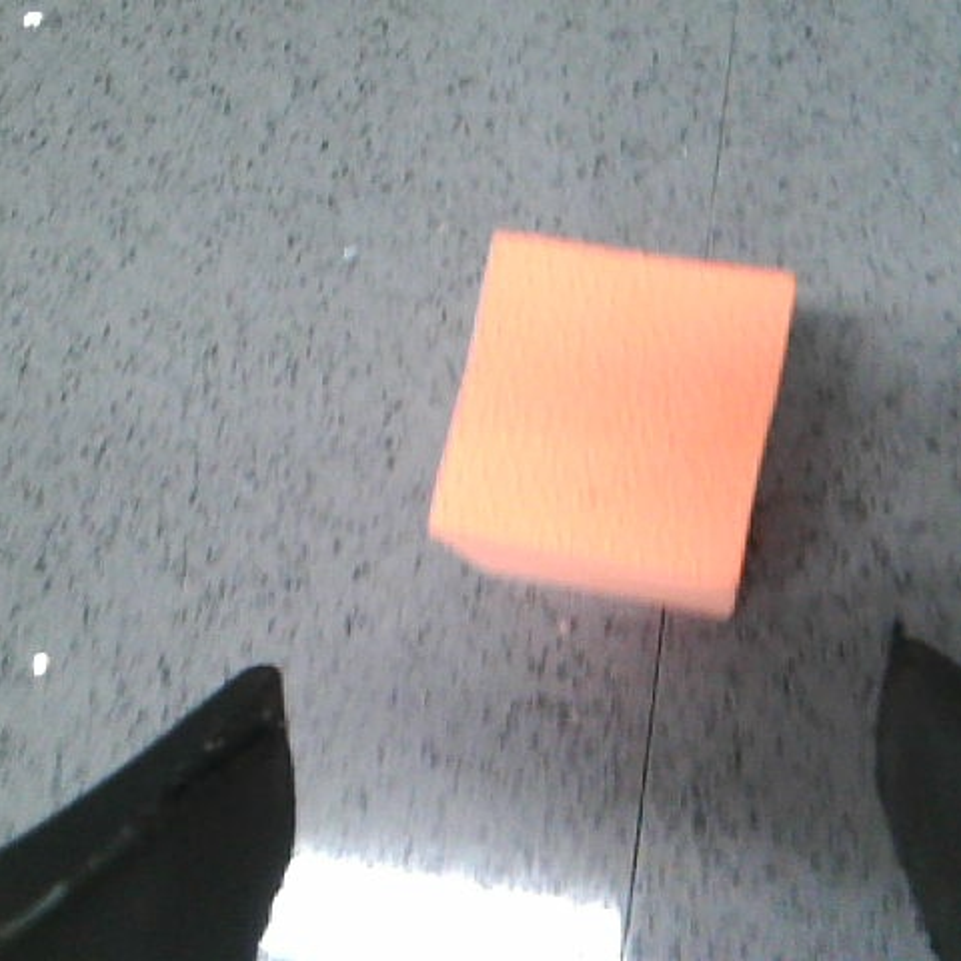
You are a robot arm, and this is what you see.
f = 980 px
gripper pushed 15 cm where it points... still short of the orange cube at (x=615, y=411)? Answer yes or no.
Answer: no
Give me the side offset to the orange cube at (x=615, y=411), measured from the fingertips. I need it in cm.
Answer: 0.6 cm right
